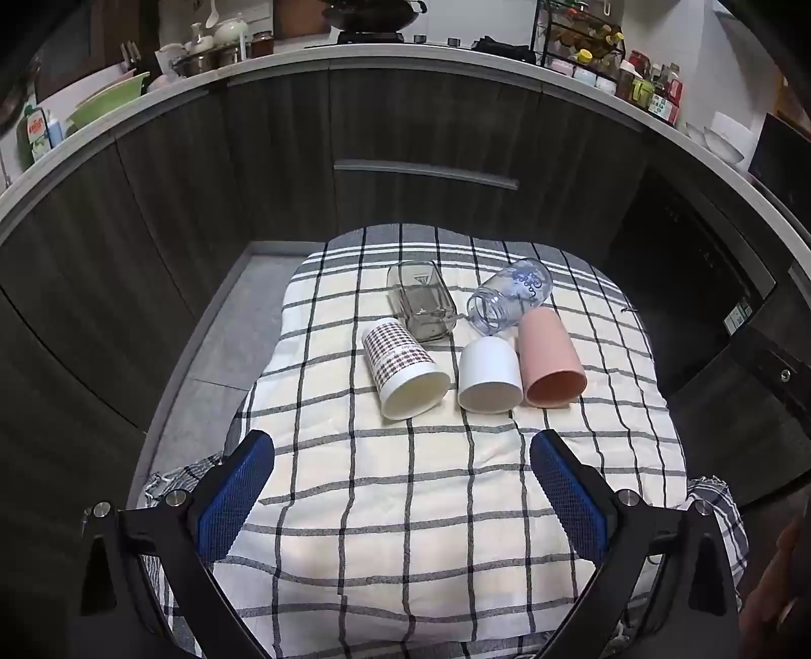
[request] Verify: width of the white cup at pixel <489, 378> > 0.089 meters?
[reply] no
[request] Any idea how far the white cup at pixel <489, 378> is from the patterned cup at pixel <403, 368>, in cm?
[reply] 8.2 centimeters
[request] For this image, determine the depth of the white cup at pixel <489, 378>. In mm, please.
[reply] 286 millimeters
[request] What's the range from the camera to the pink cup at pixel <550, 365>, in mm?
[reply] 295 millimeters
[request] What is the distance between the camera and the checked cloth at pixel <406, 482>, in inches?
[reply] 11.1 inches
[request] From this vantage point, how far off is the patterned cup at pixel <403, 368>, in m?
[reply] 0.286 meters
